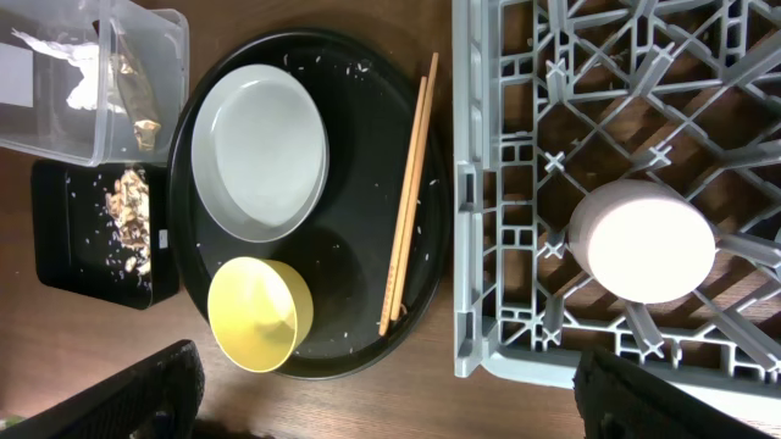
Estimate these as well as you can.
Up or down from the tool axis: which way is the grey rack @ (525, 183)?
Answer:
Down
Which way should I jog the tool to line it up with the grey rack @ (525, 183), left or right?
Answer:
Right
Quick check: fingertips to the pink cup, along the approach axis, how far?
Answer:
10.7cm
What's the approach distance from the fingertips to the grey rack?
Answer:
23.3cm
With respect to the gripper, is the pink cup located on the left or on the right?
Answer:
Right
